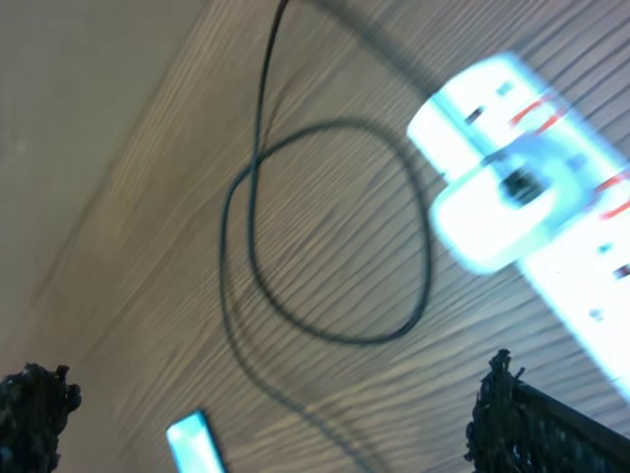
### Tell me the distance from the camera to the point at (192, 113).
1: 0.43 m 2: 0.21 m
1

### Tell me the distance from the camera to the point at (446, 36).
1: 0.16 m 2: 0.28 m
2

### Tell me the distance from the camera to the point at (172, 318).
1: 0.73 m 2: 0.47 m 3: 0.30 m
2

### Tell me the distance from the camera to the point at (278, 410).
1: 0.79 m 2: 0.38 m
2

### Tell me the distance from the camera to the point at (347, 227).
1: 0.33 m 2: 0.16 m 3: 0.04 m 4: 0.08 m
1

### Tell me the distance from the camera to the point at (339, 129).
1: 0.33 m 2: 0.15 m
1

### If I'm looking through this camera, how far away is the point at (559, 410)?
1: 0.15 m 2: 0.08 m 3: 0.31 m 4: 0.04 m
2

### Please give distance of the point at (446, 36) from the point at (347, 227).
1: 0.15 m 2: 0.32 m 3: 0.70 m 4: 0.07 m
1

